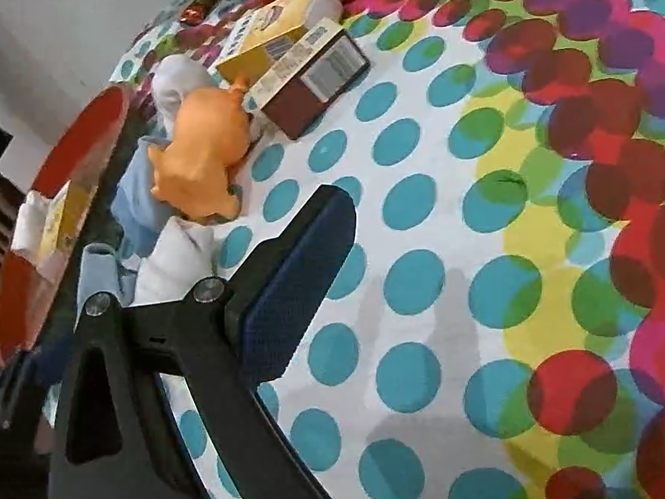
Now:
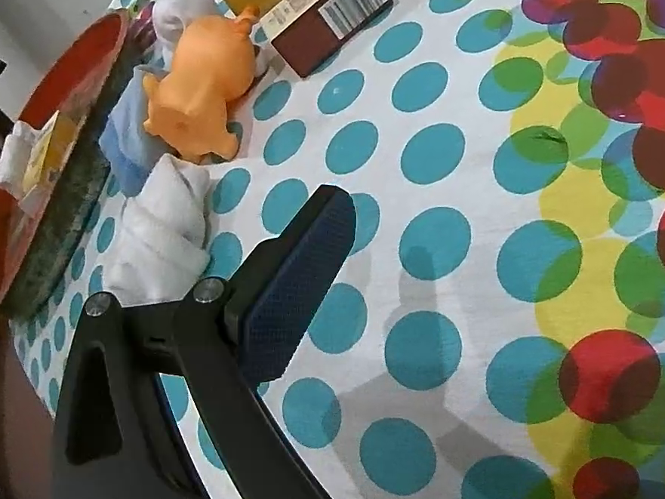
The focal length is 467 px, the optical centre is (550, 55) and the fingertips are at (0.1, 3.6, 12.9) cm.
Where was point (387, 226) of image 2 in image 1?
[373, 270]
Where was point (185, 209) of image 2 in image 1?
[194, 265]
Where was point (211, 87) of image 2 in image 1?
[211, 154]
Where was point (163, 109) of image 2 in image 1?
[168, 177]
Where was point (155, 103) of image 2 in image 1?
[160, 171]
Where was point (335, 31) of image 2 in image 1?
[319, 95]
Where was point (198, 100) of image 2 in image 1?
[200, 166]
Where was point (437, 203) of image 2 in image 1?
[415, 246]
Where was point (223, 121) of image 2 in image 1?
[224, 185]
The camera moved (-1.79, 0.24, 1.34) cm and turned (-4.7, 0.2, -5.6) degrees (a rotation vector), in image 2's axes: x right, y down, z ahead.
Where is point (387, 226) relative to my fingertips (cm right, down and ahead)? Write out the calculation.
Same point in image 1: (373, 270)
Lens distortion: too large to triangulate
Depth ≈ 14.1 cm
Right of the camera ≈ -5.4 cm
Down from the camera ≈ 5.7 cm
Offset = (right, down, depth) - fingertips = (-5.4, 5.7, 14.1) - (0.1, 3.6, 12.9) = (-5.5, 2.1, 1.2) cm
Between the fingers? no
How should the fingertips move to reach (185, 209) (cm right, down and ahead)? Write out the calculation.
Same point in image 1: (194, 265)
Lens distortion: too large to triangulate
Depth ≈ 13.8 cm
Right of the camera ≈ -14.8 cm
Down from the camera ≈ 6.2 cm
Offset = (right, down, depth) - fingertips = (-14.8, 6.2, 13.8) - (0.1, 3.6, 12.9) = (-14.9, 2.6, 0.9) cm
Between the fingers? no
